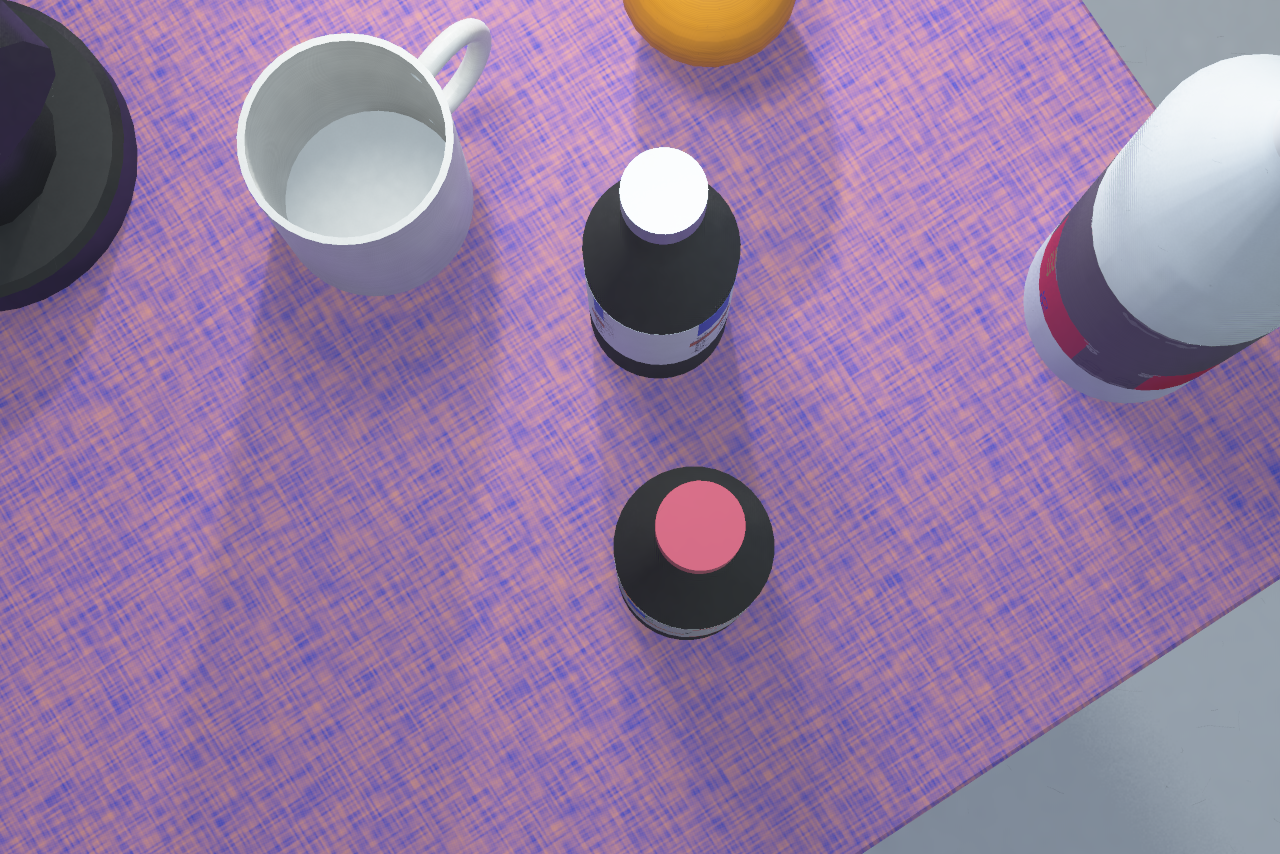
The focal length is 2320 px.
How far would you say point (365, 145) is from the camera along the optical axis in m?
1.017

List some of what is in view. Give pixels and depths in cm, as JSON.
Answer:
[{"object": "bottle", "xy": [692, 552], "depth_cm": 76.7}]

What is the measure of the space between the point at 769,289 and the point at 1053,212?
130mm

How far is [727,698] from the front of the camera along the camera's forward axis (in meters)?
0.990

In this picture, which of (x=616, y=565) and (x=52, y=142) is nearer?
(x=616, y=565)

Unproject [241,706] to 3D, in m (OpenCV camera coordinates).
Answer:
(-0.170, 0.119, 0.990)

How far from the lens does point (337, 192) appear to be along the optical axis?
1.014 metres

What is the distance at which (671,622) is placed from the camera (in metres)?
0.855

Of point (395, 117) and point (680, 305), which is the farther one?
point (395, 117)

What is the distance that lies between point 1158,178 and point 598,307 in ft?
0.767

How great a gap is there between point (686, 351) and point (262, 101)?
0.198 metres

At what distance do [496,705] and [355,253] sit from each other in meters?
0.207

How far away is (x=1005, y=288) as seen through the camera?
1013mm

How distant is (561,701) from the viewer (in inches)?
38.98

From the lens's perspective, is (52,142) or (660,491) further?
(52,142)

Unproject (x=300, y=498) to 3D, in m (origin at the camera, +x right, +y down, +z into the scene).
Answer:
(-0.147, 0.031, 1.001)

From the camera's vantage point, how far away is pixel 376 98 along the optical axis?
0.998 m

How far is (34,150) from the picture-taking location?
0.955 meters
